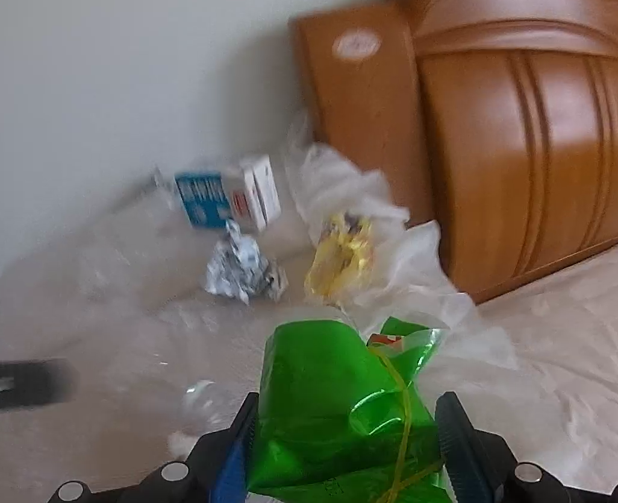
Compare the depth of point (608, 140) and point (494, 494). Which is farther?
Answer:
Point (608, 140)
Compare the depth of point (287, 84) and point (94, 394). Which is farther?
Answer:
Point (287, 84)
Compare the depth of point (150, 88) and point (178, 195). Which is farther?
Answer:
Point (150, 88)
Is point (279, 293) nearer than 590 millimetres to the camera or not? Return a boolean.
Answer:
True
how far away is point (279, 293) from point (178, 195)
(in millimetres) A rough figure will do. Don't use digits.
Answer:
One hundred seventy-six millimetres
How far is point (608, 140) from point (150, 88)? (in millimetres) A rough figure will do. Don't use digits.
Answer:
Seven hundred fifty-eight millimetres
